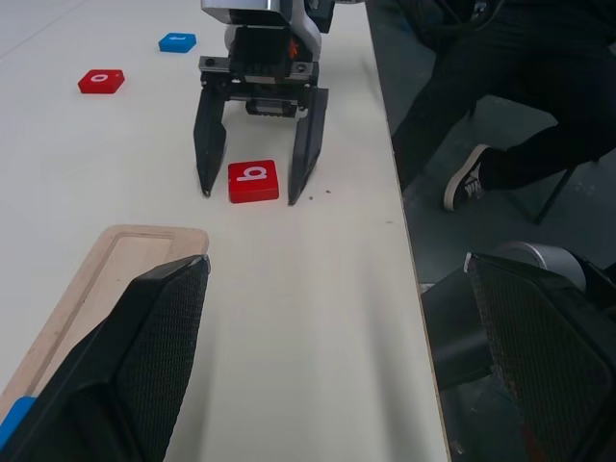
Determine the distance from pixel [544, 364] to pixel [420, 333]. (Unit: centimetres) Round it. Estimated: 11 centimeters.
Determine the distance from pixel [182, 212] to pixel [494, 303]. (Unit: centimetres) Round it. Estimated: 19 centimeters.
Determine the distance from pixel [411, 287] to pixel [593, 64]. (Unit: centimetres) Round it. Estimated: 101 centimeters.
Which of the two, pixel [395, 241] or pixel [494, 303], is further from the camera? Pixel [395, 241].
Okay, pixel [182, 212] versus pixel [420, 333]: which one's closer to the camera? Pixel [420, 333] sits closer.
